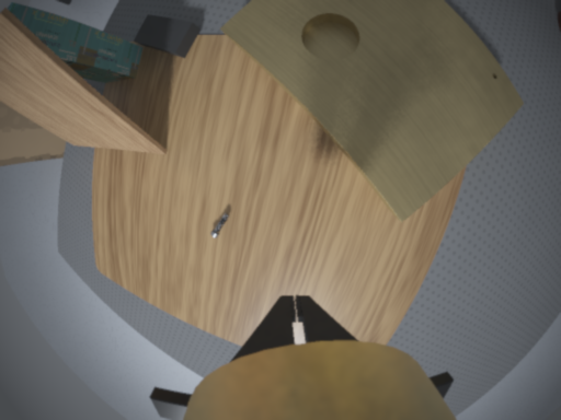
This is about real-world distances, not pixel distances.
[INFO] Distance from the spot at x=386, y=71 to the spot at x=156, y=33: 20.6cm
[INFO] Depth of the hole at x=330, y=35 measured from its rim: 1.2cm
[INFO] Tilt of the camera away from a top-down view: 18 deg
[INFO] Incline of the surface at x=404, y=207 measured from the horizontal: 0 deg
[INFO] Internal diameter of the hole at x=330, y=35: 3.8cm
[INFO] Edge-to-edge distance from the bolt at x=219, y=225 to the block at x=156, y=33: 15.1cm
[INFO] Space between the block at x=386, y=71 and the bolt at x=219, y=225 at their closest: 10.4cm
